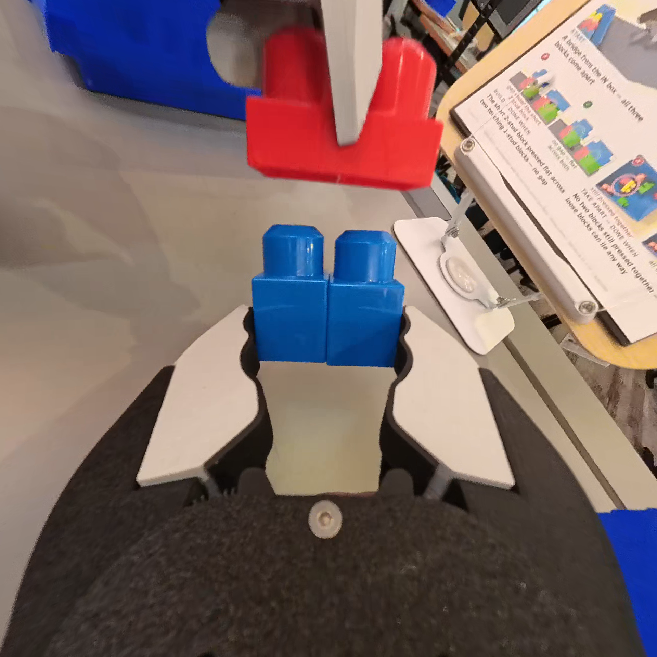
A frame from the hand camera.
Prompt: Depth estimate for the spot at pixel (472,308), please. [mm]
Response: Looking through the camera, the spot at pixel (472,308) is about 405mm away.

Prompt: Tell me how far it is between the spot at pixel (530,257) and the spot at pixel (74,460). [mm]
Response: Straight-line distance, the spot at pixel (530,257) to the spot at pixel (74,460): 377mm.

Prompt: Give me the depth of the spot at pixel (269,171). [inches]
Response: Measured from the camera, the spot at pixel (269,171) is 3.7in away.

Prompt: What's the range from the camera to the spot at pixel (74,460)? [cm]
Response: The camera is separated from the spot at pixel (74,460) by 14.2cm.

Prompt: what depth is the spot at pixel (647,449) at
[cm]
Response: Looking through the camera, the spot at pixel (647,449) is about 214.5cm away.

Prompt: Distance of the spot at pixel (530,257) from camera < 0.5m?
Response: Yes

